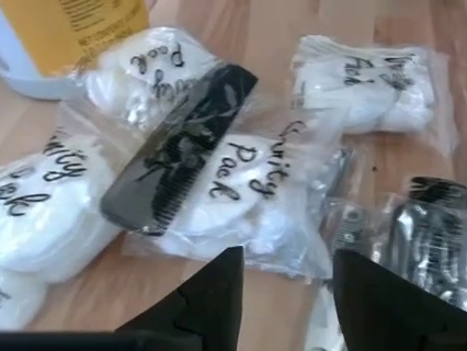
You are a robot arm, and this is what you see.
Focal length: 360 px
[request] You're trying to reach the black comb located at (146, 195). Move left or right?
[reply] left
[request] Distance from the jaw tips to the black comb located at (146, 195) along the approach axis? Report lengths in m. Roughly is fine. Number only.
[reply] 0.05
